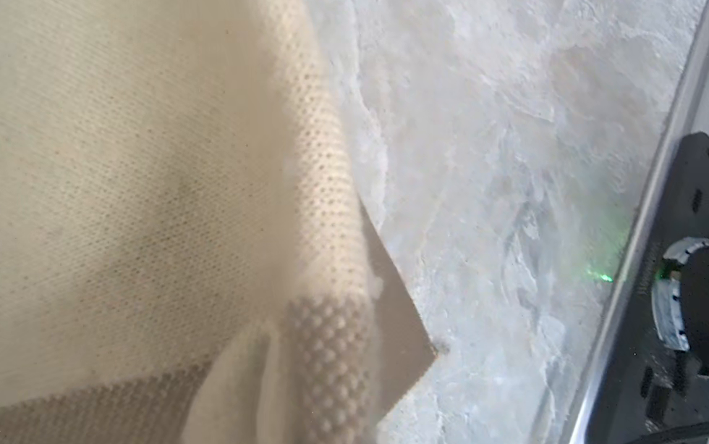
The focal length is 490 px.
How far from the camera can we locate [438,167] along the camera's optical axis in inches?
9.19

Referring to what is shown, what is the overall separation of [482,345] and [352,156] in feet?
0.34

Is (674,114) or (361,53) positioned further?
(674,114)

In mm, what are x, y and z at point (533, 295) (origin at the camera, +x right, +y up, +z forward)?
(89, -34, 256)

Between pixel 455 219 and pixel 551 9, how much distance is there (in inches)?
5.50

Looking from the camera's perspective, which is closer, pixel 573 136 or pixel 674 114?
pixel 573 136

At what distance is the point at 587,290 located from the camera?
27.6 centimetres

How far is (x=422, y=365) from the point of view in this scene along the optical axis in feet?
0.73

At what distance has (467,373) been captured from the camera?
0.23m

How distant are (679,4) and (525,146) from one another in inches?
7.57

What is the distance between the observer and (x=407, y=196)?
8.81 inches

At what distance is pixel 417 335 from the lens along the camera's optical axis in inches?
8.71

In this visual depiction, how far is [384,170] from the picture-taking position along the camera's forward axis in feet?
0.72

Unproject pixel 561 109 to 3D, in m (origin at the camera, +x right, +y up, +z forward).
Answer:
(0.116, 0.060, 0.278)

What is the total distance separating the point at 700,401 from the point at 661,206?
102 mm

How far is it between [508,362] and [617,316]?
3.24 inches

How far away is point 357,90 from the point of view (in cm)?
21.4

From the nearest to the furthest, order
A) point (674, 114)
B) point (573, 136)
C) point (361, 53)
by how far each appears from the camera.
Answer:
1. point (361, 53)
2. point (573, 136)
3. point (674, 114)

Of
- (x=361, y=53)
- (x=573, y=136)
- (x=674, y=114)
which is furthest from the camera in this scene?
(x=674, y=114)

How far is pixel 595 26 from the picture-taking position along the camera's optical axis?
29.7 cm

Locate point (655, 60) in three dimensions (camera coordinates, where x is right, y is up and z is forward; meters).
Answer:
(0.198, 0.101, 0.324)

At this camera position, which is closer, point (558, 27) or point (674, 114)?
point (558, 27)
